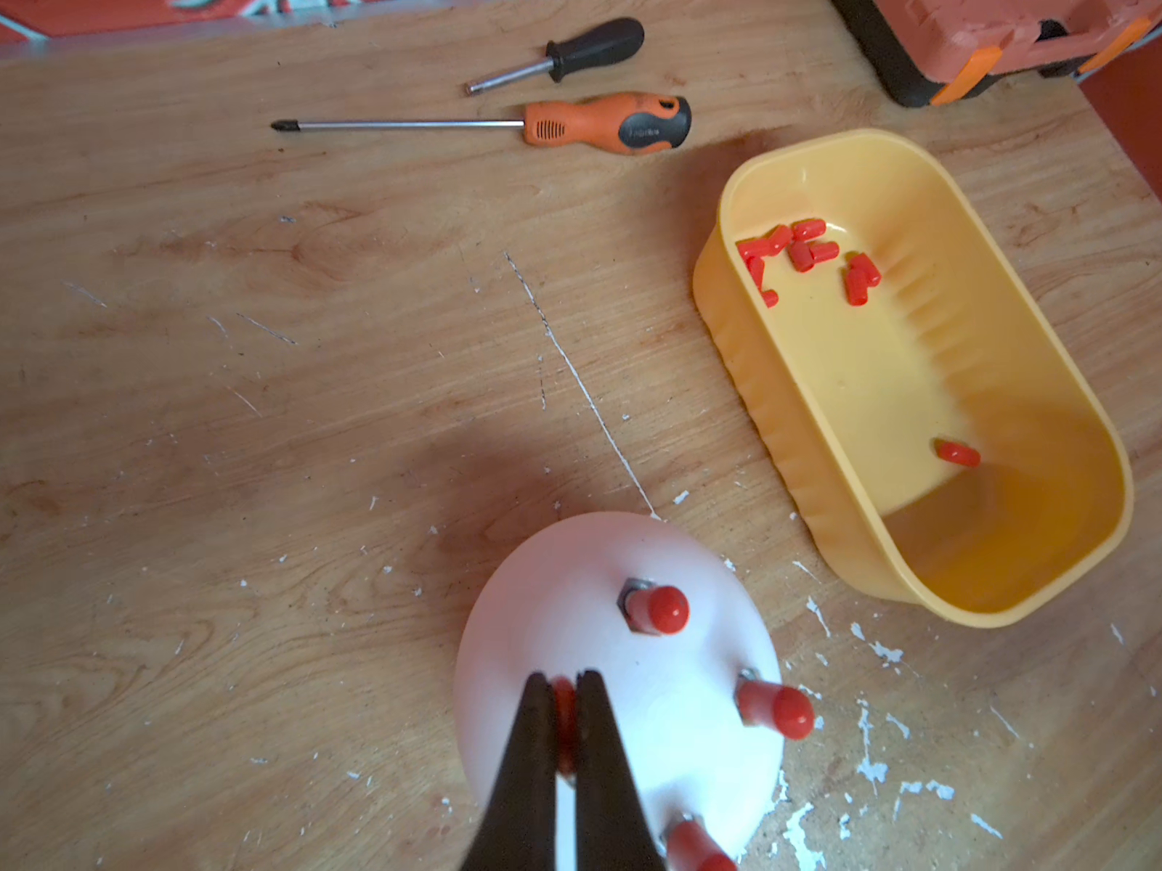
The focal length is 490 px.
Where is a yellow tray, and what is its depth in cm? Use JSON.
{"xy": [943, 361], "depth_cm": 31.8}
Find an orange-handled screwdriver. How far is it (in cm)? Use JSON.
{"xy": [619, 122], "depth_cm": 30.9}
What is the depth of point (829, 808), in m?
0.244
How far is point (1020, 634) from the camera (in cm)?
29.0
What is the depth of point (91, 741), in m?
0.200
